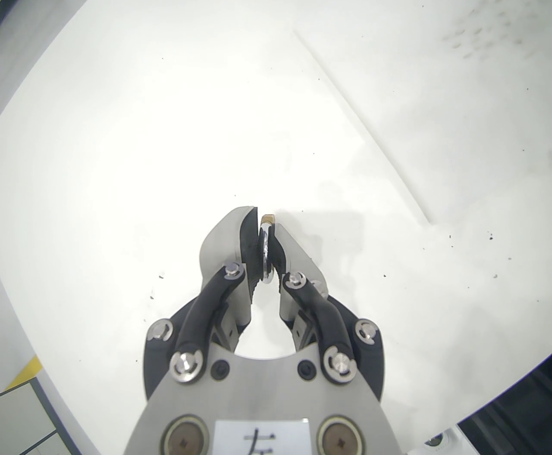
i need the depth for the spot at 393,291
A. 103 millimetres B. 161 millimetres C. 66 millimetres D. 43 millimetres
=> B.
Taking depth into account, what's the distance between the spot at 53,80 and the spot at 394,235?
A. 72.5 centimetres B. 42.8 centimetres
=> B.
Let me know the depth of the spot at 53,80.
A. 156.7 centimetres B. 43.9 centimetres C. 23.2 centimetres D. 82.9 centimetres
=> C.
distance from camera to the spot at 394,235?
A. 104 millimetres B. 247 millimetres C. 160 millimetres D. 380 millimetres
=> C.
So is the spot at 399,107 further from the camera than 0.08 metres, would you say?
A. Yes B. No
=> A.
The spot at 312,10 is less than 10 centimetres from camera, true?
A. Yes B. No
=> B.
